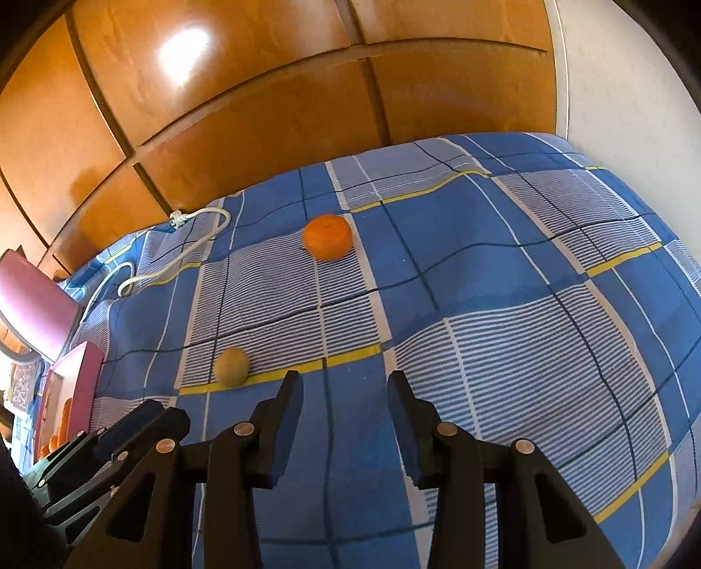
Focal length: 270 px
Express the location of the rough tan ball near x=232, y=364 relative to the camera as a 3D vector in cm, with the axes being x right, y down, z forward.

(-7.5, 3.9, 16.6)

